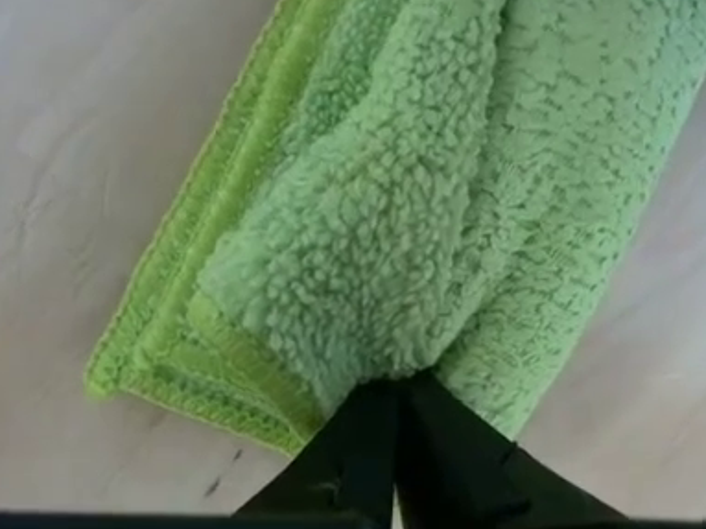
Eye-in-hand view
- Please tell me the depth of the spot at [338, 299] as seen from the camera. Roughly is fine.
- 9 cm
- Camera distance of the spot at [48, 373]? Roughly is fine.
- 9 cm
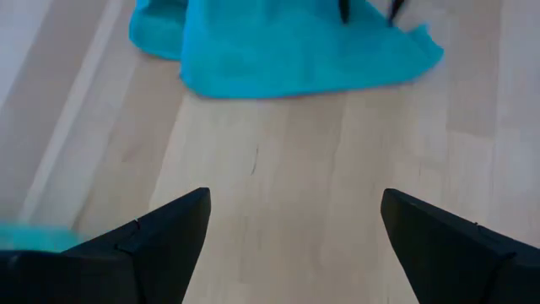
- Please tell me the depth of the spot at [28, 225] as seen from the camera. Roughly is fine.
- 21 cm
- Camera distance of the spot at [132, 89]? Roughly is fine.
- 24 cm
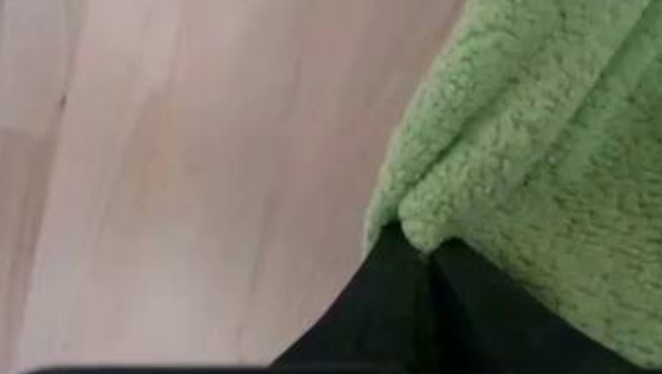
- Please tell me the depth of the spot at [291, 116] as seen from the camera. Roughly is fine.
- 15 cm
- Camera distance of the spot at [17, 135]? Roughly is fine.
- 21 cm
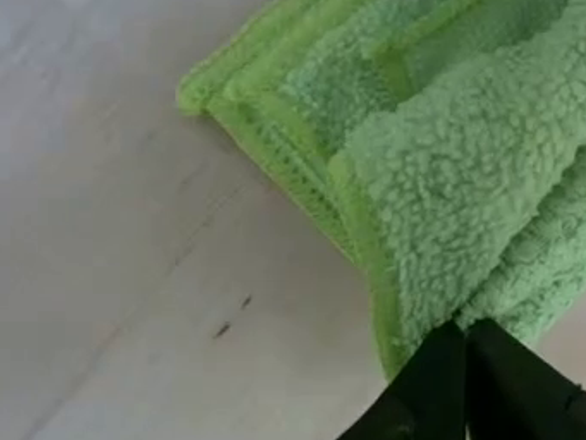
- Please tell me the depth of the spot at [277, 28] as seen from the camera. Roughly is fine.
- 10 cm
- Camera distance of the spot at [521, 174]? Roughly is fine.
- 9 cm
